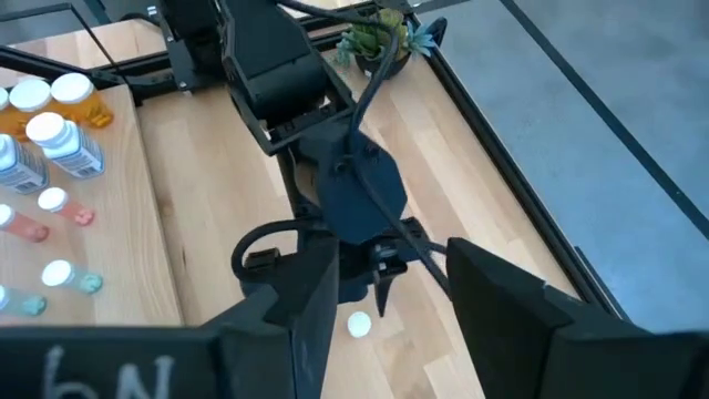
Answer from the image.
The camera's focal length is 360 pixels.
Prompt: Where should a text box go to avoid covering the small white bottle near column 72, row 150, right or left?
Response: right

Prompt: Gust hitting the small white bottle near column 72, row 150 on its outward-facing side: would it move left or right in the photo?
Response: right

Prompt: Pushing the white cap near column 30, row 94 from its right side in the image, would it travel toward the middle or the edge of the photo?
Response: the edge

